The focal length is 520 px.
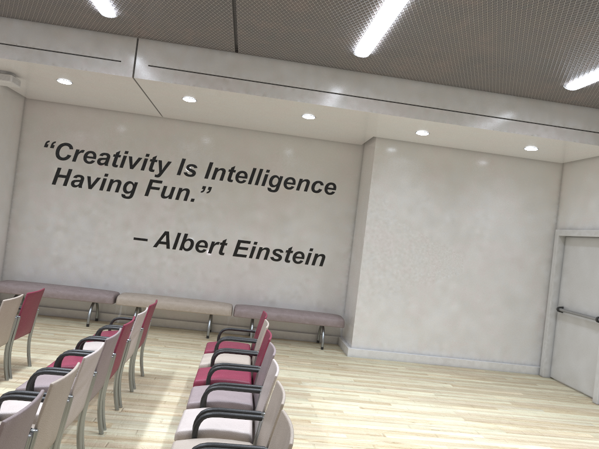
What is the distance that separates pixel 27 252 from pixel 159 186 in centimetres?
240

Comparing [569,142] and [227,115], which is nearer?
[569,142]

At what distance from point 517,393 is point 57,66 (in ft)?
24.2

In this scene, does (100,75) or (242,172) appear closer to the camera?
(100,75)

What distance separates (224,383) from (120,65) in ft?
14.3

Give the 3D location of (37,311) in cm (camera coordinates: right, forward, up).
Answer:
(-293, 579, -96)

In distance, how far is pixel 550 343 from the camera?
838 cm

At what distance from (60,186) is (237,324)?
12.3 feet

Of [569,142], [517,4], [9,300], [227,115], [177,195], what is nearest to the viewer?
[517,4]

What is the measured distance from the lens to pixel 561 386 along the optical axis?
7.90 meters

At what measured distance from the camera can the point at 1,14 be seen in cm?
619

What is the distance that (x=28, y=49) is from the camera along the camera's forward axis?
628 centimetres

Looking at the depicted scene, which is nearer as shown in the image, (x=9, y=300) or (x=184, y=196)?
(x=9, y=300)

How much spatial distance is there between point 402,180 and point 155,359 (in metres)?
4.58

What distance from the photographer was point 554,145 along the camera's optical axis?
290 inches

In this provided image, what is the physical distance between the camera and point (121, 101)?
7860 mm

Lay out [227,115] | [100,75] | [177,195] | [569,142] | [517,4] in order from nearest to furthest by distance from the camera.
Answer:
[517,4] < [100,75] < [569,142] < [227,115] < [177,195]

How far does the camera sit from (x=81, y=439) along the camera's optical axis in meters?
3.72

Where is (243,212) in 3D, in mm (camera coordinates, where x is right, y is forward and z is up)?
(-960, 8915, 214)

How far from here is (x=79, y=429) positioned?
12.2 feet

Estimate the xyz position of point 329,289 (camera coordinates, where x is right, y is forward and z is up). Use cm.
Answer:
(52, 906, -113)

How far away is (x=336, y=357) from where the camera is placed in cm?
801

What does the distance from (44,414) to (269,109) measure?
207 inches
